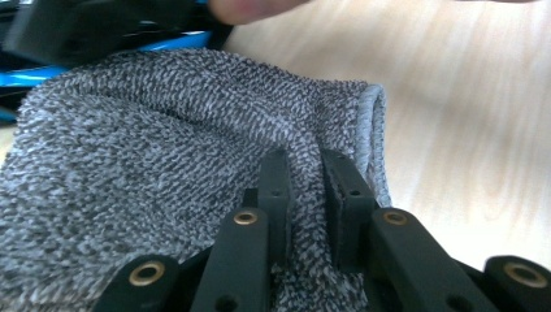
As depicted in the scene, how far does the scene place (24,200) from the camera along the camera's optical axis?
76 millimetres

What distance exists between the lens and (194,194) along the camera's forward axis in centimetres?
9.0

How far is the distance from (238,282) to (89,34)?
8.9cm

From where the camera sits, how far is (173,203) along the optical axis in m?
0.088

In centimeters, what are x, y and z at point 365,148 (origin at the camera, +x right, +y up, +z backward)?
(3.2, 0.2, -9.9)

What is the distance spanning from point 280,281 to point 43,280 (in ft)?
0.195

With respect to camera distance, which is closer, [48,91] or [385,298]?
[385,298]

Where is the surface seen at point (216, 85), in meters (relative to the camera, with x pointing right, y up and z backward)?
(-0.020, 0.025, -0.098)

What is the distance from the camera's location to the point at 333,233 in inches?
3.09

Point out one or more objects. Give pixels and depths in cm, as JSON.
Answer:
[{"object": "pale wood-grain desk", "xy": [469, 98], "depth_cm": 16.2}, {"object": "soft grey-and-white knitted fabric pouch", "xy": [161, 161], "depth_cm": 9.2}]

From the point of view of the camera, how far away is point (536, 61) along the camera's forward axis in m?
0.184

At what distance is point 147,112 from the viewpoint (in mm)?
94

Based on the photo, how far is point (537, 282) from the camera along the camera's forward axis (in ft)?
0.172

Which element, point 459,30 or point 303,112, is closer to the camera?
point 303,112

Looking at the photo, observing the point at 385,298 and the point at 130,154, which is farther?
the point at 130,154

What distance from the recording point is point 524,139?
155 mm

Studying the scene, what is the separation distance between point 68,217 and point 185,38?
67 mm

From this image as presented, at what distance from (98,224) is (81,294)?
0.059ft
